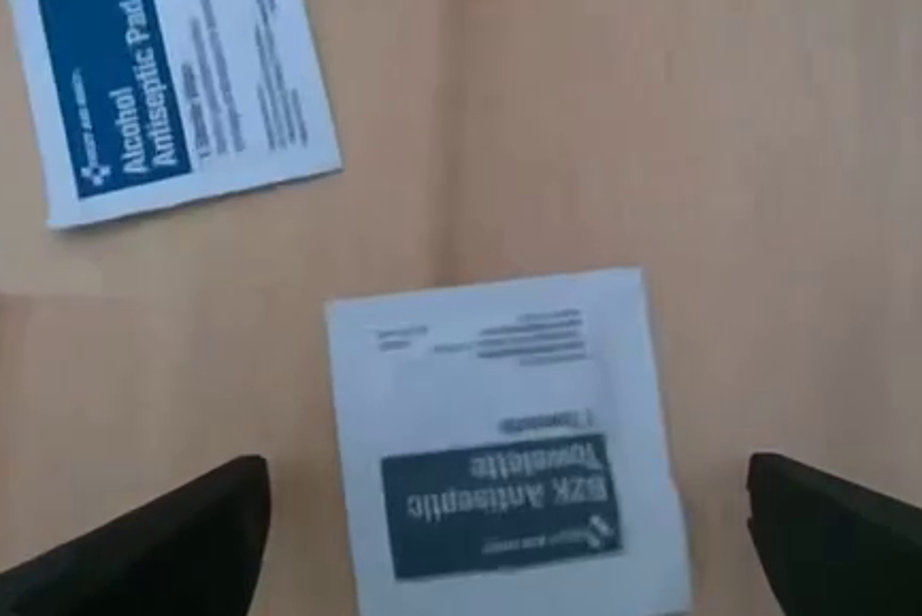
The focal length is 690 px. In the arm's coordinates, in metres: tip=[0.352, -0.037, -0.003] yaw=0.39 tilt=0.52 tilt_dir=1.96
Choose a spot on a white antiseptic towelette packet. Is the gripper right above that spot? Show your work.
White antiseptic towelette packet: pixel (179, 101)
Where the gripper would land: (515, 491)
Error right in the image ≈ -0.056 m
Error up in the image ≈ 0.065 m
Image right, in the arm's axes = (cos(yaw), sin(yaw)) = (cos(0.39), sin(0.39)) = (0.925, 0.380)
Image up, in the arm's axes = (-sin(yaw), cos(yaw)) = (-0.380, 0.925)
Move = error right * image right + error up * image up = -0.056 * (0.925, 0.380) + 0.065 * (-0.380, 0.925) = (-0.077, 0.039) m
Goal = tip + move = (0.352, -0.037) + (-0.077, 0.039) = (0.275, 0.002) m
Distance to move = sqrt((-0.077)^2 + 0.039^2) = 0.086 m
Lined up (within 0.02 m)? 0.086 >= 0.02, so no
